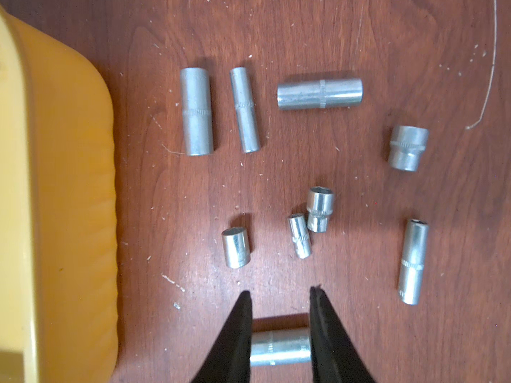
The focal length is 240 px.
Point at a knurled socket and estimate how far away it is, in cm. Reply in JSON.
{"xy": [321, 196], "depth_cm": 13.6}
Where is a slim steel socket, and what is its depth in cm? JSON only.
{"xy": [196, 112], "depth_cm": 14.1}
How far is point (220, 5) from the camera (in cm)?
14.9
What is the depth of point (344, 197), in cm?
15.0
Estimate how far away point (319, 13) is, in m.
0.14
